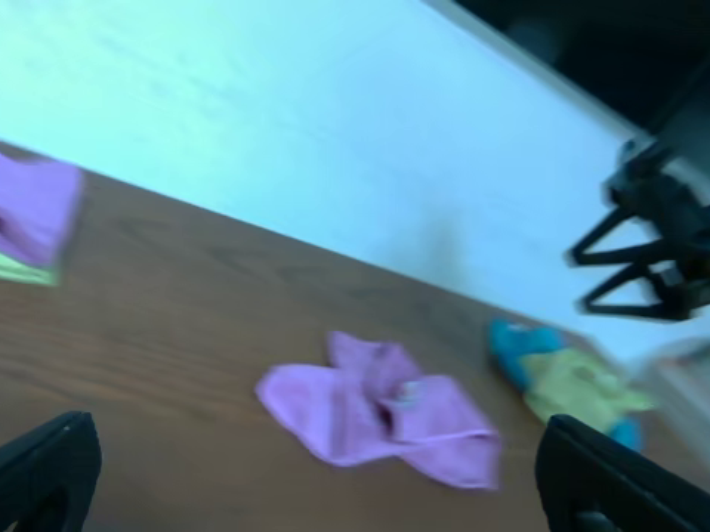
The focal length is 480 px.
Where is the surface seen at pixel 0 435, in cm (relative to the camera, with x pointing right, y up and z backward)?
(-21.5, -10.3, -27.1)

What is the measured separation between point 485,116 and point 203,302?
1.707 ft

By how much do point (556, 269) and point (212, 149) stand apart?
28.74 inches

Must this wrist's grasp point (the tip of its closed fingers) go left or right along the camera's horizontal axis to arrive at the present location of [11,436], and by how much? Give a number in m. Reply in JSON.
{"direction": "left", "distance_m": 0.202}

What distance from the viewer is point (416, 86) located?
2.246ft

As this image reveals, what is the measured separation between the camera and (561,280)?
103.5cm

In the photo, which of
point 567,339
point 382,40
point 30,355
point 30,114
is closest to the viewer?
point 30,355

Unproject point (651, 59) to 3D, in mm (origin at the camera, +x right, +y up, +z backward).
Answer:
(460, 322, -786)

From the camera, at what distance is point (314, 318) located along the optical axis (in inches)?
22.32

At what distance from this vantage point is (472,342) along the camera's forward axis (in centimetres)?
75.6

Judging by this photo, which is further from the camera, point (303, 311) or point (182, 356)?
point (303, 311)

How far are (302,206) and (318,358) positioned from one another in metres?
0.29

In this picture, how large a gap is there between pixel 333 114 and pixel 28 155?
0.38 metres

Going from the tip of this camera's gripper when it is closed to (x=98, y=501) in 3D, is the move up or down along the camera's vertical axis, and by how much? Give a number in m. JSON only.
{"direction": "down", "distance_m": 0.109}

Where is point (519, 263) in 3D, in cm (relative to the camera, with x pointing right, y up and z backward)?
(31.8, 0.4, -96.7)

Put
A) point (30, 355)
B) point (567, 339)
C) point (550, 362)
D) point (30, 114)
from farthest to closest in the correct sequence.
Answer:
point (567, 339), point (550, 362), point (30, 114), point (30, 355)

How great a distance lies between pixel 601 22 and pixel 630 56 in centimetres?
8.7

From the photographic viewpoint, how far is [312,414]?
0.42 meters

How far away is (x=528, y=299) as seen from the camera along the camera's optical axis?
3.389 feet

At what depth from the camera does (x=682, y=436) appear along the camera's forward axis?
0.92m

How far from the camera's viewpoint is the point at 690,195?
384 mm

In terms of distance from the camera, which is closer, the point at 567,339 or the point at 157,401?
the point at 157,401

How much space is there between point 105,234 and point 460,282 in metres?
0.65

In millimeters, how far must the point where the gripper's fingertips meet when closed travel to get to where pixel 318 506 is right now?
307

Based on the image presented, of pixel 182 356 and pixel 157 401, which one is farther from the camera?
pixel 182 356

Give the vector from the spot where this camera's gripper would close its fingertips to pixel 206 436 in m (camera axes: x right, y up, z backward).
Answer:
(-0.103, -0.095, -0.259)

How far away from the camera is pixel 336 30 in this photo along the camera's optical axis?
604mm
